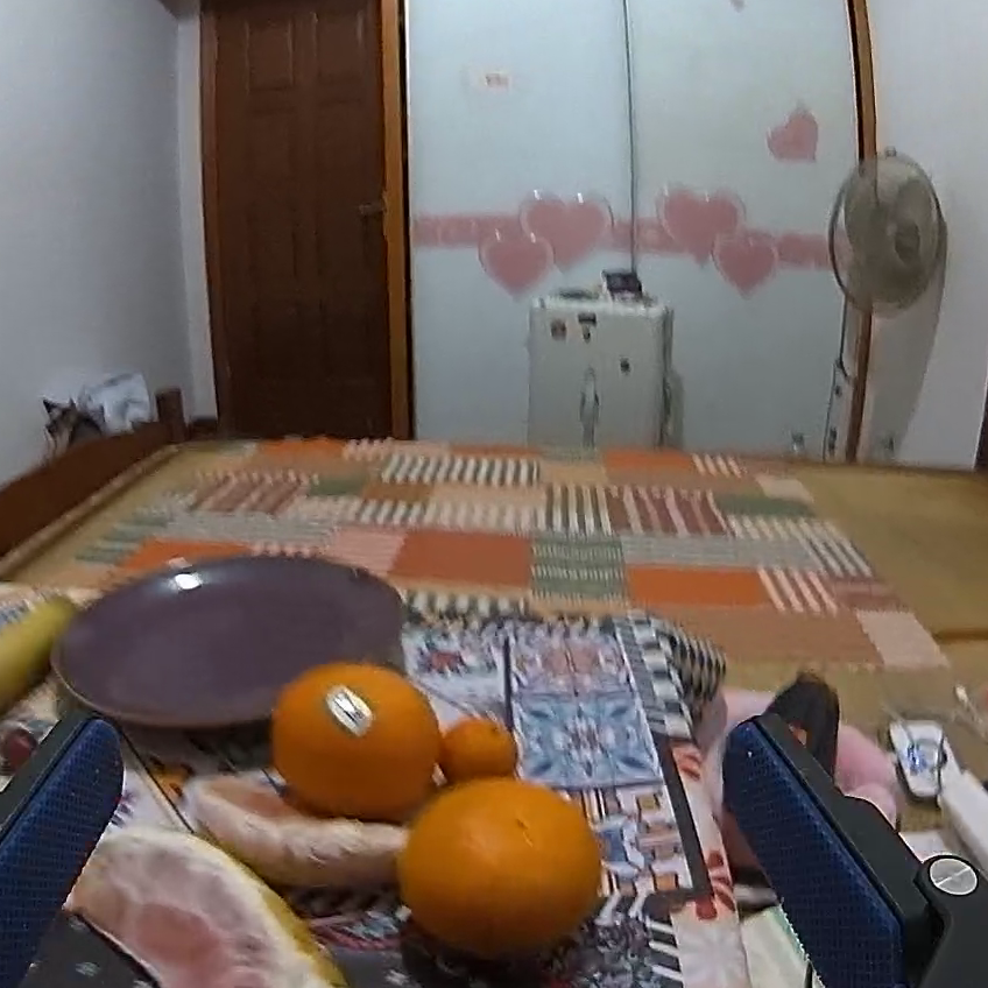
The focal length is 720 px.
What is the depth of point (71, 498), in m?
1.139
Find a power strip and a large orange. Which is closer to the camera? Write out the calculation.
Power strip: pixel (986, 820), depth ≈ 36.1 cm
Large orange: pixel (352, 731), depth ≈ 24.8 cm
Comparison: 24.8 < 36.1
Closer to the camera: large orange
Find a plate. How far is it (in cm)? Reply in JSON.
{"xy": [203, 642], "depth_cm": 39.2}
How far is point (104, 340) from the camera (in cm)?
224.8
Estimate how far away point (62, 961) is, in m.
0.189
